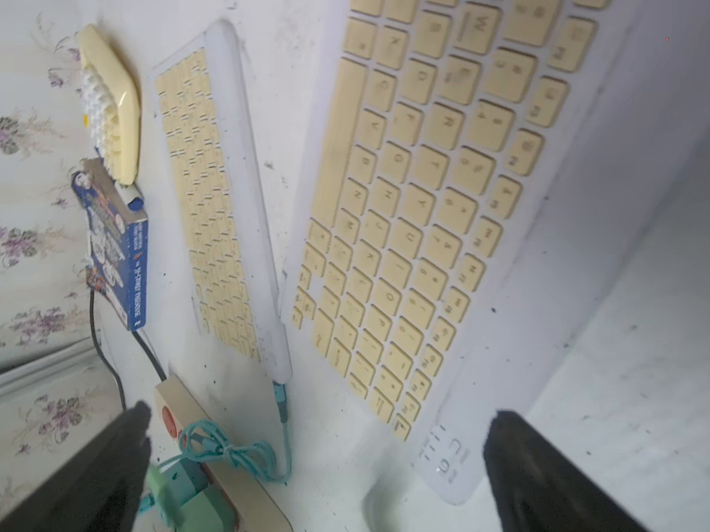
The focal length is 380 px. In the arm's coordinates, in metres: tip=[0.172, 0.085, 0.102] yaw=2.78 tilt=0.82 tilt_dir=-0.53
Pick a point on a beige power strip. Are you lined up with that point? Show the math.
Beige power strip: at (263, 528)
Spot straight below the gripper: (487, 283)
Offset right in the picture: about -0.147 m
Offset up in the picture: about -0.289 m
Picture right, in the arm's axes = (cos(yaw), sin(yaw)) = (cos(2.78), sin(2.78)) = (-0.935, 0.354)
Picture up, in the arm's axes = (-sin(yaw), cos(yaw)) = (-0.354, -0.935)
Move = offset right * picture right + offset up * picture up = -0.147 * (-0.935, 0.354) + (-0.289) * (-0.354, -0.935) = (0.240, 0.218) m
Target = tip + move = (0.172, 0.085) + (0.240, 0.218) = (0.412, 0.303) m
Length of the move = sqrt(0.240^2 + 0.218^2) = 0.324 m
Lined up (within 0.02 m)? 0.324 >= 0.02, so no
